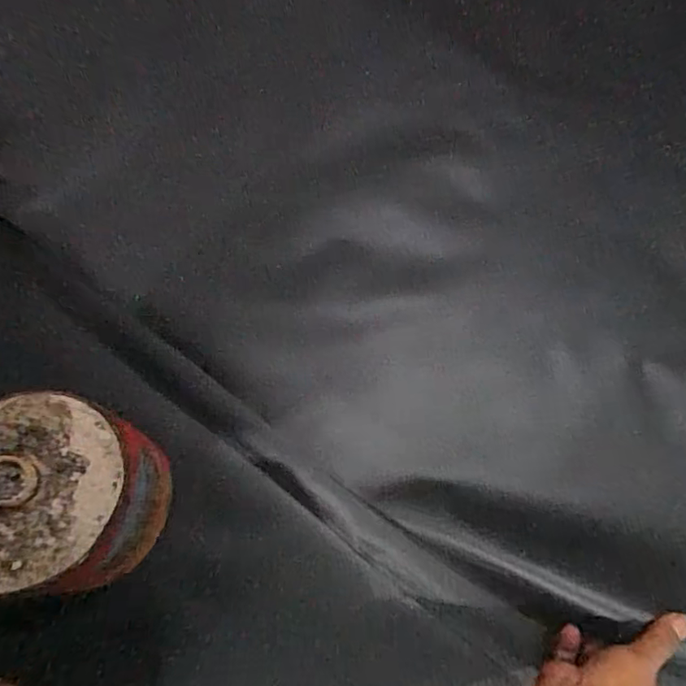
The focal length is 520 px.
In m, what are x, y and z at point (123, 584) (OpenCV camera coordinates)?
(-0.193, 0.211, 0.507)

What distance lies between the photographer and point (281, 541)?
1.768 feet

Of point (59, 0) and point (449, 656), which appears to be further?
point (59, 0)

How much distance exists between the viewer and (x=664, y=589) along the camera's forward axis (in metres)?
0.462

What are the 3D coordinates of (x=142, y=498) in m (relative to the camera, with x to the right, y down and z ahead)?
(-0.163, 0.125, 0.461)

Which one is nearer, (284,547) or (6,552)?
(6,552)

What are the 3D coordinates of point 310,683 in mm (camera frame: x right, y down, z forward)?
(-25, 301, 509)

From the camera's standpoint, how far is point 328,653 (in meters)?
0.516

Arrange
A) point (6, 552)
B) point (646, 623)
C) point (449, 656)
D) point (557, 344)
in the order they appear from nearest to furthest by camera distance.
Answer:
1. point (6, 552)
2. point (646, 623)
3. point (449, 656)
4. point (557, 344)

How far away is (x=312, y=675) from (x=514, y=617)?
0.624 feet

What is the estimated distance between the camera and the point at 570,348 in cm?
59.8

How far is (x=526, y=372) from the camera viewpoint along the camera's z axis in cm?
60.5

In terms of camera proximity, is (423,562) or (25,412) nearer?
(25,412)

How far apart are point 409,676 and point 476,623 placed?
7.6 centimetres

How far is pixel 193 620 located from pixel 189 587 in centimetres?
2.7

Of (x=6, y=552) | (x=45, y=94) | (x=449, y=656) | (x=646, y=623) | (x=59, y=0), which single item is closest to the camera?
(x=6, y=552)

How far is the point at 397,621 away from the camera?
0.520m

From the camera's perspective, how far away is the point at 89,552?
0.405 metres

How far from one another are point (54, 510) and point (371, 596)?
0.958 feet

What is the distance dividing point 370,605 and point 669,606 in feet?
0.861

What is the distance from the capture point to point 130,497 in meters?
0.432

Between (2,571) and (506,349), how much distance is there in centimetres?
50.4

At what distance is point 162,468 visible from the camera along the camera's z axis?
522mm
